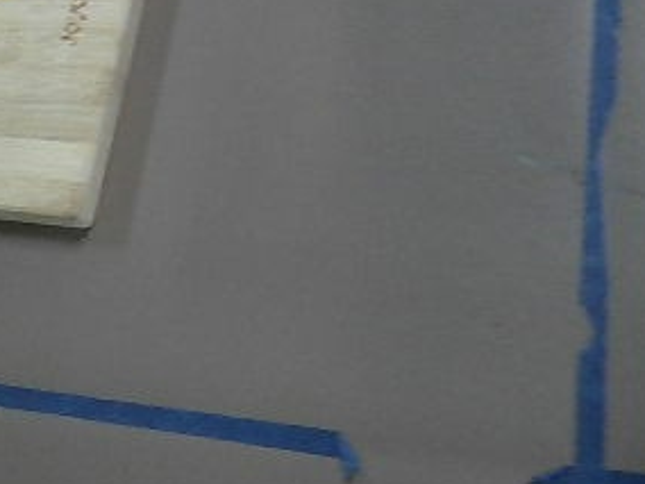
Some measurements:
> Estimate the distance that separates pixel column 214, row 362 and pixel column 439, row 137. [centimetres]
13.0 centimeters
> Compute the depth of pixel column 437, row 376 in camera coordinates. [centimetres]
41.3 centimeters
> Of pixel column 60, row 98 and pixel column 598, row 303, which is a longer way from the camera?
pixel column 60, row 98
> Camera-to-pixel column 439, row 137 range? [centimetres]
43.9 centimeters
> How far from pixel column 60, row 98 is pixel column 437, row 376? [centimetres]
20.9 centimeters
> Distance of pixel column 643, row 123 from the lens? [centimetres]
42.0 centimeters
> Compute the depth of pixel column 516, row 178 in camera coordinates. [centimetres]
42.6 centimeters
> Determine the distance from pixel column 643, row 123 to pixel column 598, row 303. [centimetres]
7.2 centimeters
